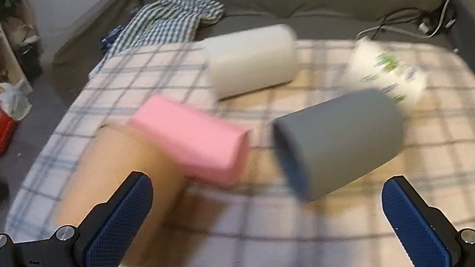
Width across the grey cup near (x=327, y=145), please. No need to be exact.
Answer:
about 64 millimeters
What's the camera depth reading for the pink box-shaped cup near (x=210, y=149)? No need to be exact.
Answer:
about 206 millimeters
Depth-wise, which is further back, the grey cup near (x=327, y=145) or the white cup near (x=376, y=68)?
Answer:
the white cup
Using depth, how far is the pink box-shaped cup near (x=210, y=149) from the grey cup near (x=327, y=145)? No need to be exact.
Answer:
about 88 millimeters
